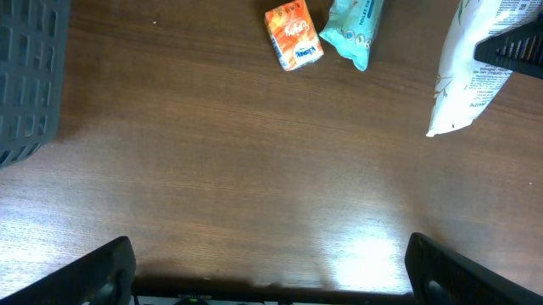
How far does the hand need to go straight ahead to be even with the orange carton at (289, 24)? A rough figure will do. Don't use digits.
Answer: three hundred five millimetres
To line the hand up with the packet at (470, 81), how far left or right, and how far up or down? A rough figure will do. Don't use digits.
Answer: right: one hundred ninety-nine millimetres and up: sixteen millimetres
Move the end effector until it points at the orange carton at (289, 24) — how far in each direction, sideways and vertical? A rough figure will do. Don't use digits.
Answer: right: twenty-two millimetres and up: sixty-six millimetres
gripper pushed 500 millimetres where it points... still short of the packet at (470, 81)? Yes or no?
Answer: no
